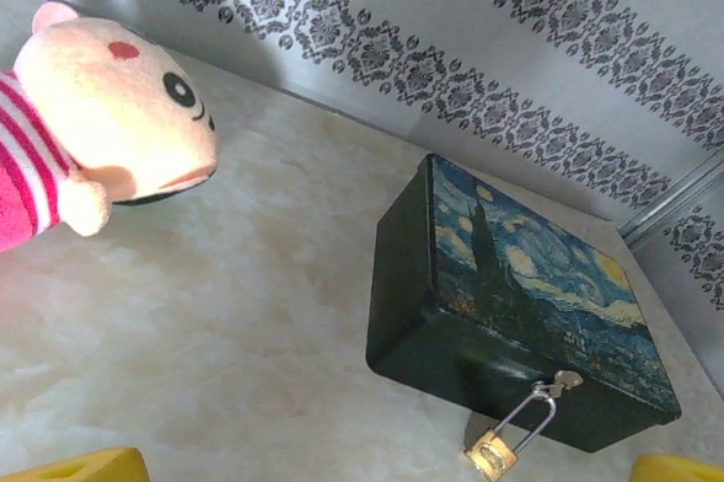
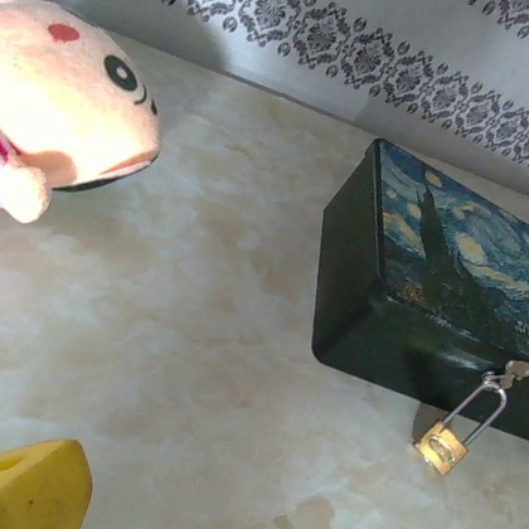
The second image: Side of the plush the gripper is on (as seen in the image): right
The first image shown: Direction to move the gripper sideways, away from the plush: right.
